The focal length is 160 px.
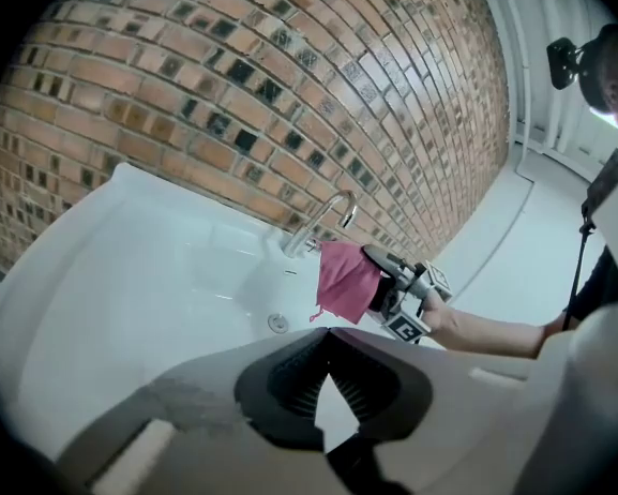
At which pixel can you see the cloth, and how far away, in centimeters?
(346, 281), 27.8 centimeters

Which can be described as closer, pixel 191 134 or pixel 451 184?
pixel 191 134

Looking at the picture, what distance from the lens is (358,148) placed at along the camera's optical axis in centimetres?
42.8

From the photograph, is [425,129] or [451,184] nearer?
[425,129]

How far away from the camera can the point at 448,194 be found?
2.427ft

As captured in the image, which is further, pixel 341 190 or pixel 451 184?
pixel 451 184

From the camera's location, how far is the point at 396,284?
0.864ft

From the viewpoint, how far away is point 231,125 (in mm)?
298

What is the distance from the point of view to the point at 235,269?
34.8cm

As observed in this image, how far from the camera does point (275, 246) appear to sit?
18.74 inches

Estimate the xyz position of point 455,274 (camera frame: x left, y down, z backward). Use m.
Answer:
(-1.244, 0.242, -1.064)

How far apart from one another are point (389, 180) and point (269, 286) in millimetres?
557

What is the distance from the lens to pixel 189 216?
1.088ft

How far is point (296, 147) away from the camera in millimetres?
378

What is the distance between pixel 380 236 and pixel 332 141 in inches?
20.31

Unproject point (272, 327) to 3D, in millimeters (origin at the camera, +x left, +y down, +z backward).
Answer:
(78, 168, -320)

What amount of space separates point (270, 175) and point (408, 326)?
1.491 feet

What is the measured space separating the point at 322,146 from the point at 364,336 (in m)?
0.454
